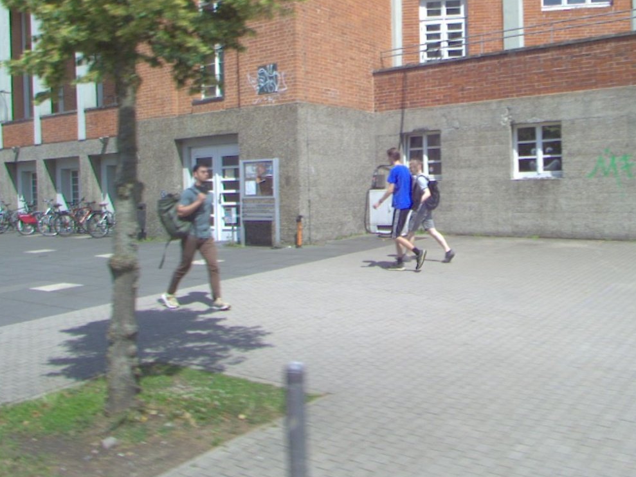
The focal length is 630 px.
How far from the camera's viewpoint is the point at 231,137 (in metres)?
15.6

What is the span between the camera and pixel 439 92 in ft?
48.4

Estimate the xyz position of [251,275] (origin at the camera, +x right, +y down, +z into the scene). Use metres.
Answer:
(-1.00, 0.55, 10.09)

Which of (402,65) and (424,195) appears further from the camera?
(402,65)

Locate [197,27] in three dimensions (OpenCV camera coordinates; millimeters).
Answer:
(-798, -1361, 4270)

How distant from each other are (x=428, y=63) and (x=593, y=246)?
591 cm

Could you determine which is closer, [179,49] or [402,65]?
[179,49]

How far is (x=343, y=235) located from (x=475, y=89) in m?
4.54

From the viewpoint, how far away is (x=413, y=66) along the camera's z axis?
1511 centimetres

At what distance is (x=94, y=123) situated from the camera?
22.5 m

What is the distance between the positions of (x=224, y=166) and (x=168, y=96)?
2.43 meters

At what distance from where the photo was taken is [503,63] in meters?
13.7

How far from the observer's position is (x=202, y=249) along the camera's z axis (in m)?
7.79

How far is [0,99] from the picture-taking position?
26639 millimetres

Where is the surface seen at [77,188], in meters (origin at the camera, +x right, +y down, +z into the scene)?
(-9.23, -1.89, 25.57)

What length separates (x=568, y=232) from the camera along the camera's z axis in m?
13.0

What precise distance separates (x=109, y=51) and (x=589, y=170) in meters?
10.7

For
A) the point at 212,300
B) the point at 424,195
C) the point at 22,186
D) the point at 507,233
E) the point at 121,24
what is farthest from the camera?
the point at 22,186

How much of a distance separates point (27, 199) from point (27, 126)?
340 centimetres

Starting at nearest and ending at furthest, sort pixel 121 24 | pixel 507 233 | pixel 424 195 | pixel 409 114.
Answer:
pixel 121 24
pixel 424 195
pixel 507 233
pixel 409 114

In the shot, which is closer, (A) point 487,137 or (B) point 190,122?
(A) point 487,137

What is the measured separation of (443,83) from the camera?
48.2 feet

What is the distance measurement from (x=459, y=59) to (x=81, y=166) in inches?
624
